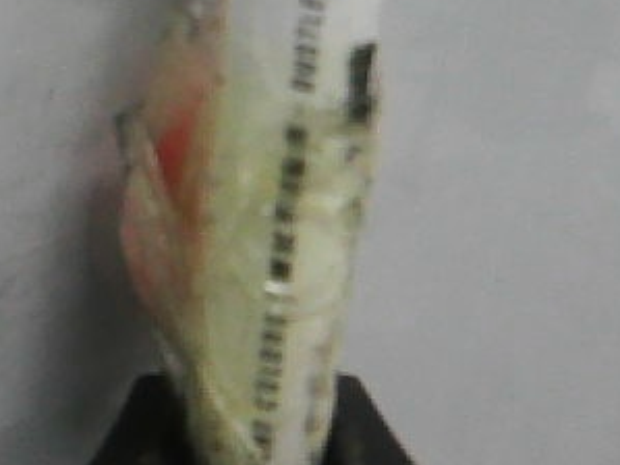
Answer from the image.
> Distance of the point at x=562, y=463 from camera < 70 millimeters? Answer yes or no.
no
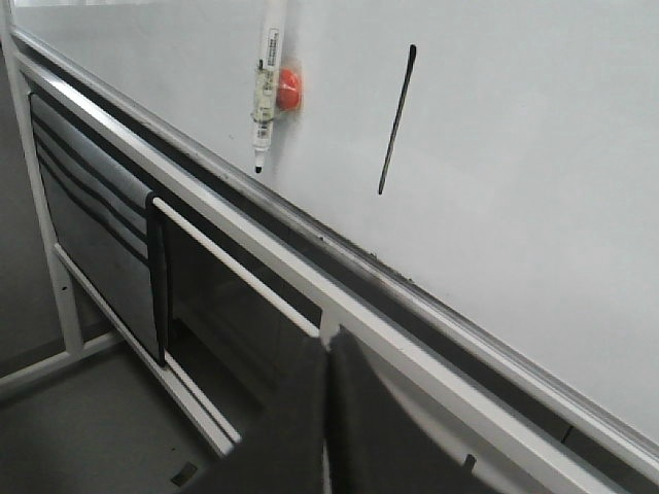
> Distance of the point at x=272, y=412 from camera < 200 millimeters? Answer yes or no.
yes
